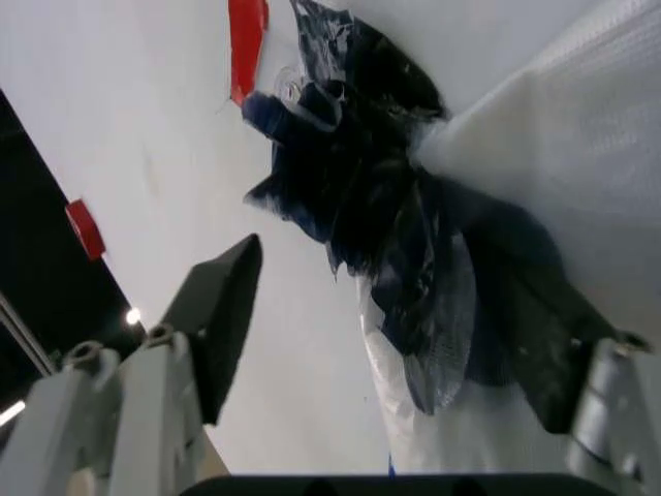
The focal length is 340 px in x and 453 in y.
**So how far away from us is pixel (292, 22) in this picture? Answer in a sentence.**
Relative to the camera, pixel (292, 22) sits at a depth of 16.0 centimetres.

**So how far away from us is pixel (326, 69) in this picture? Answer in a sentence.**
Relative to the camera, pixel (326, 69) sits at a depth of 13.4 centimetres.

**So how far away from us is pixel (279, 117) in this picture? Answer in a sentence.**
Relative to the camera, pixel (279, 117) sits at a depth of 12.1 centimetres.

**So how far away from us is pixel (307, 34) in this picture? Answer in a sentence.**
Relative to the camera, pixel (307, 34) sits at a depth of 13.7 centimetres.

